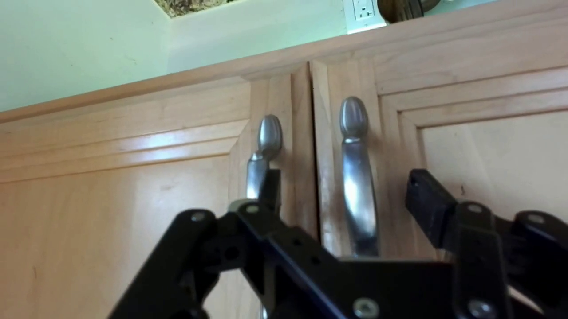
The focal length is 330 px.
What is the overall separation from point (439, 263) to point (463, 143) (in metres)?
0.103

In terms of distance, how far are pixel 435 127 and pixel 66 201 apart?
269 mm

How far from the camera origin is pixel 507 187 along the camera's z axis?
16.4 cm

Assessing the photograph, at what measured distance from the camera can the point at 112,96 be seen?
28.7 centimetres

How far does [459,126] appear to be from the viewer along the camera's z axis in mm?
179

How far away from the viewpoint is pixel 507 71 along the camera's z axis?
173 mm

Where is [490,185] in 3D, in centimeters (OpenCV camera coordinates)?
(10.5, 1.3, 16.7)

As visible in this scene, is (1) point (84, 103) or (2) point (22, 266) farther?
(1) point (84, 103)

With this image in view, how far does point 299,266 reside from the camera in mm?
84

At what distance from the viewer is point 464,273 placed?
8.0cm

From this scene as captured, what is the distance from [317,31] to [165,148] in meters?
0.474

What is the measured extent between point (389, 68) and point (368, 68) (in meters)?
0.012

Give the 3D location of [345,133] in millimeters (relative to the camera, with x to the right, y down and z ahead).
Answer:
(33, -15, 183)

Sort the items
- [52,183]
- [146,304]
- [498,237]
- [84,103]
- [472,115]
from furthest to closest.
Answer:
[84,103], [52,183], [472,115], [498,237], [146,304]

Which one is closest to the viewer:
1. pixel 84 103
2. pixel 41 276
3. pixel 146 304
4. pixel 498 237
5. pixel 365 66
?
pixel 146 304

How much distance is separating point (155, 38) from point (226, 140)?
59.2 centimetres

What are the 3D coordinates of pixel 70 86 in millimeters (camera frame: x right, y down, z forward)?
(-324, -111, 490)

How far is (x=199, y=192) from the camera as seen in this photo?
0.218 meters

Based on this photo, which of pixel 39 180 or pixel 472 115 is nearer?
pixel 472 115

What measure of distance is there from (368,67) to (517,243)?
0.405 ft

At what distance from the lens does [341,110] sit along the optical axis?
0.190m

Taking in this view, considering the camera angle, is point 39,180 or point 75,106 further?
point 75,106

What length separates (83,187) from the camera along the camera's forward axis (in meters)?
0.252
